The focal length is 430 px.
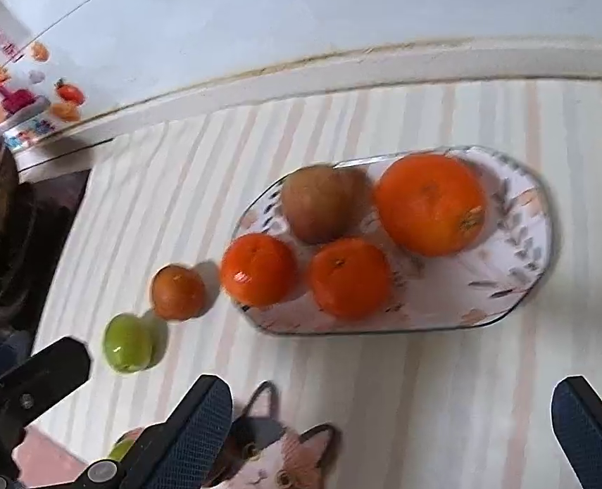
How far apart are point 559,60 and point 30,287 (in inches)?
31.02

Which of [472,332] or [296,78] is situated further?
[296,78]

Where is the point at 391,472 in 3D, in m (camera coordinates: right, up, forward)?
(0.061, -0.169, 0.286)

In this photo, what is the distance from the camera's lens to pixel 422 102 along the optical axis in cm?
42.3

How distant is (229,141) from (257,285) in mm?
248

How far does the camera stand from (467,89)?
0.41 metres

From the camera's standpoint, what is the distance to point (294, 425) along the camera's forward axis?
336 millimetres

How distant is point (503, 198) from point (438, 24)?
0.626 ft

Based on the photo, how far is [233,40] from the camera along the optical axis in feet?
1.52

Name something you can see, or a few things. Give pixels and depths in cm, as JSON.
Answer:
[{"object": "dull orange fruit", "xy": [177, 290], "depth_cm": 39.6}, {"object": "green fruit", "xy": [129, 341], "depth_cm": 40.5}, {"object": "brownish fruit", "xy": [323, 202], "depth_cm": 34.3}, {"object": "oval patterned plate", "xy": [524, 269], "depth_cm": 28.8}]

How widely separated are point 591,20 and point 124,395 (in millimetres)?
611

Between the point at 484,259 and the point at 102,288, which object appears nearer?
the point at 484,259

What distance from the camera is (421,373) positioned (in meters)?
0.31

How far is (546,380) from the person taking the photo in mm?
263

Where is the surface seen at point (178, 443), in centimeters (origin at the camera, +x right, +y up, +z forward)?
(-2.8, -4.2, 8.5)

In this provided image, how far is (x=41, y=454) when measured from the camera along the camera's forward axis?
468 millimetres

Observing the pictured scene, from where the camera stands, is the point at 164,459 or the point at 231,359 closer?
the point at 164,459

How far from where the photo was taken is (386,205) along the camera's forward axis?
30.3 centimetres
